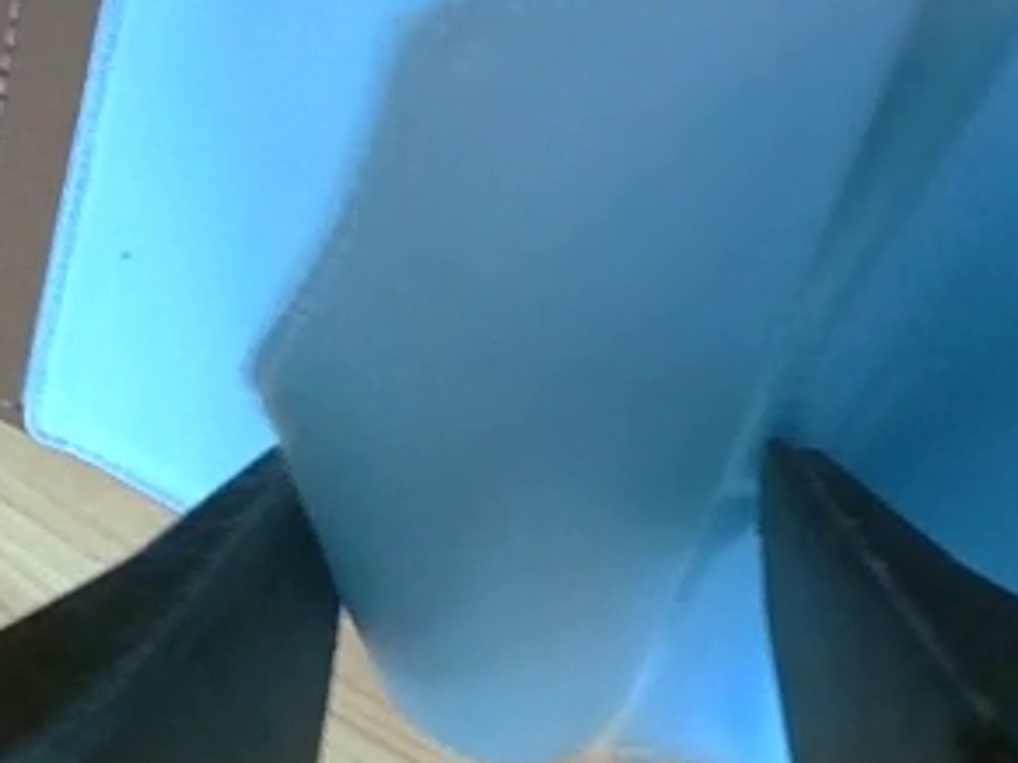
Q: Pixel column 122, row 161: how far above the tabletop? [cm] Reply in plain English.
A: Its height is 0.0 centimetres.
